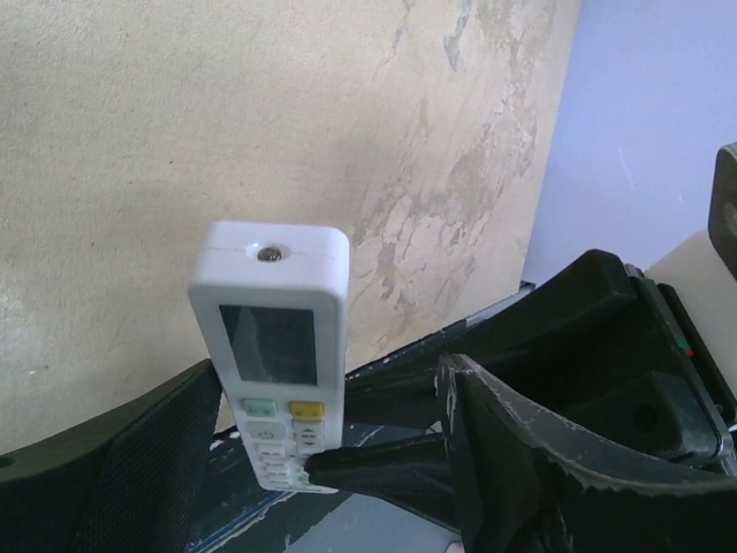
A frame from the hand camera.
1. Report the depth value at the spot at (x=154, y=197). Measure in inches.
7.9 in.
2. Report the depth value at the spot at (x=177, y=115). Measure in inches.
7.9 in.
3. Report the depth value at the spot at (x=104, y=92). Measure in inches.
6.8 in.
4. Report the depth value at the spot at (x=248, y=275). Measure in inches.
4.1 in.
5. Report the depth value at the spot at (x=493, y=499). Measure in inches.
4.4 in.
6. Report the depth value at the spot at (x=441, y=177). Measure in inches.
16.6 in.
